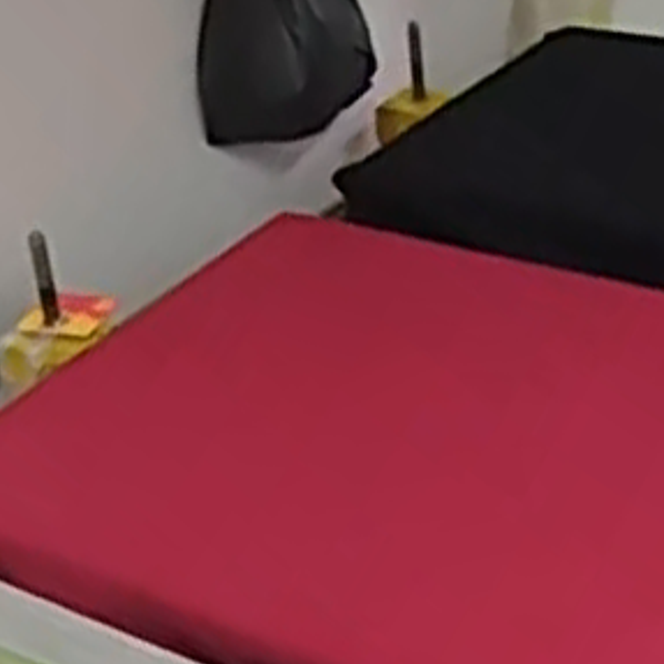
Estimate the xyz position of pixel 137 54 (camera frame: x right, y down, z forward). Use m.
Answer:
(-0.174, -0.250, 1.396)

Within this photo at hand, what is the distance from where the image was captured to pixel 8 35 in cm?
136.0

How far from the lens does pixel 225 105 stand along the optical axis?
1.37 meters

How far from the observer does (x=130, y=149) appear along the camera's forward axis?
1.42 meters

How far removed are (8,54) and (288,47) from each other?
258 mm

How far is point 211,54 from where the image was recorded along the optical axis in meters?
1.35

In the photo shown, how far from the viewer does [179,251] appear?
4.784 feet

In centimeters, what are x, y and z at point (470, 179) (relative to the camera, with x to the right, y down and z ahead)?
(11.3, -12.5, 126.2)

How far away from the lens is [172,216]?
145.1 centimetres

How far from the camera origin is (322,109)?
4.317ft

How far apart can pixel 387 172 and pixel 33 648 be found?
629 mm

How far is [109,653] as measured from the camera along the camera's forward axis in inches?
29.53

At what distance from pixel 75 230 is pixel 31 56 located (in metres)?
0.16

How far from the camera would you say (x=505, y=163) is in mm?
1274

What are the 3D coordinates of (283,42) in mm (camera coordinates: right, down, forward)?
(-41, -241, 1290)

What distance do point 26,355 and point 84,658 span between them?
0.41 meters
